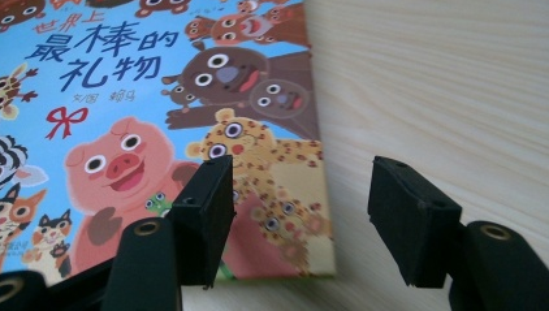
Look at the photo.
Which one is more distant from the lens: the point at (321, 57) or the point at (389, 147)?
the point at (321, 57)
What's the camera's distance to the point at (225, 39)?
0.173 meters
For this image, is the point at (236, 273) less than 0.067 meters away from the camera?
no
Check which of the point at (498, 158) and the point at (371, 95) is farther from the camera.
the point at (371, 95)
